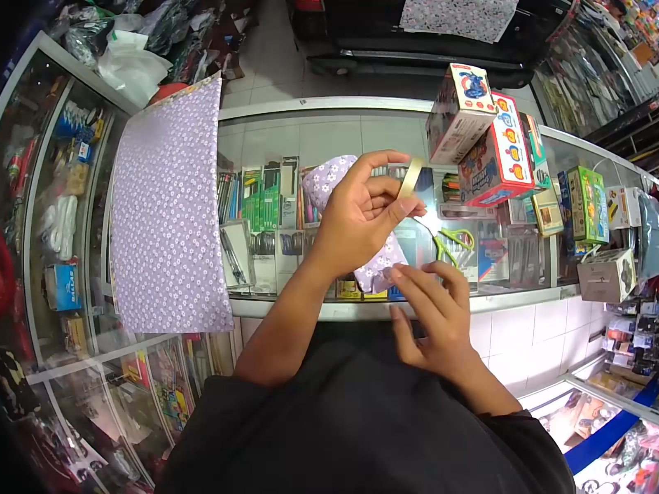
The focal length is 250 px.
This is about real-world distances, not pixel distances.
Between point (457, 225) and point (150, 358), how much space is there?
50.23 inches

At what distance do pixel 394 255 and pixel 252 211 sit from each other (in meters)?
0.416

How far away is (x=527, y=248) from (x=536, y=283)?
4.33 inches

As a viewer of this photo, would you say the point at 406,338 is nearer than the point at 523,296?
Yes

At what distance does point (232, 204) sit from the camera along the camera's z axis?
61.2cm

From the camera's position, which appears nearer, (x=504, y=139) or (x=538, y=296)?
(x=504, y=139)

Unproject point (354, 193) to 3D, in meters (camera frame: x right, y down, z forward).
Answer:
(0.024, -0.052, 0.242)

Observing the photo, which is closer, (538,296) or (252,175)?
(538,296)

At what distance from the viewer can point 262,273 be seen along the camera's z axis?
575mm

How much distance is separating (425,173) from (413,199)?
0.367 m

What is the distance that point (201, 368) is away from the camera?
122.9 cm

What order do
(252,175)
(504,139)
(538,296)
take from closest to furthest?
(504,139), (538,296), (252,175)

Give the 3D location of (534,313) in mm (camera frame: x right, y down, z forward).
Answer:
(1404, 474, 1278)

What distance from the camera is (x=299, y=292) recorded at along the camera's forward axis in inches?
11.03

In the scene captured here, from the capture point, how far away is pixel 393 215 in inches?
9.77

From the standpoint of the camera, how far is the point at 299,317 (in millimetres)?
299

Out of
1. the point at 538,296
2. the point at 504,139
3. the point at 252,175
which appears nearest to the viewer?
the point at 504,139

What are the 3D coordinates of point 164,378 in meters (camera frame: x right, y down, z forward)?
(-0.736, 0.569, 0.822)

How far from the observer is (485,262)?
52.5 centimetres

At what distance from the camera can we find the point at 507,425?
0.192m

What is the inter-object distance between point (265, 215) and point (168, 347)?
749 millimetres

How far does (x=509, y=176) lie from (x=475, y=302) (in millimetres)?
209

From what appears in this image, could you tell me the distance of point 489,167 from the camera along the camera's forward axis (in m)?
0.261
